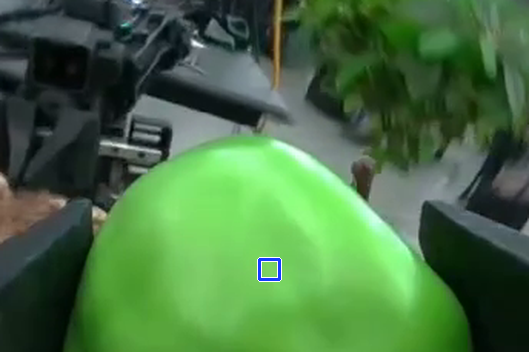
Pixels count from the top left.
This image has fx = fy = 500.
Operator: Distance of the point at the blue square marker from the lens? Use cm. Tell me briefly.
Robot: About 7.7 centimeters from the camera.
